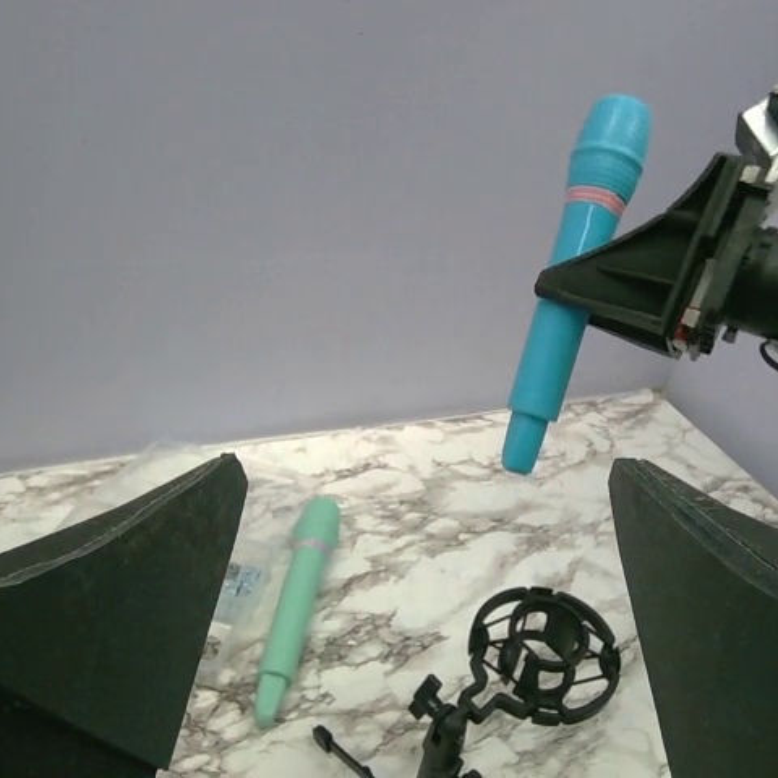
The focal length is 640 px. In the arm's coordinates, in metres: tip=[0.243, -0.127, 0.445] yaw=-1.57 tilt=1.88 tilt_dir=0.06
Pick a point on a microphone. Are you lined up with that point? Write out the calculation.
Microphone: at (607, 161)
Spot straight below the gripper: below the picture
Offset right in the picture ≈ 0.089 m
Offset up in the picture ≈ 0.270 m
Picture right, in the arm's axes = (cos(yaw), sin(yaw)) = (cos(-1.57), sin(-1.57)) = (0.001, -1.000)
Picture up, in the arm's axes = (-sin(yaw), cos(yaw)) = (1.000, 0.001)
Move = offset right × picture right + offset up × picture up = 0.089 × (0.001, -1.000) + 0.270 × (1.000, 0.001) = (0.270, -0.089) m
Target = tip + move = (0.243, -0.127) + (0.270, -0.089) = (0.513, -0.216) m
Distance to move = √(0.270² + (-0.089)²) = 0.284 m
Lined up (within 0.02 m)? 0.284 ≥ 0.02, so no
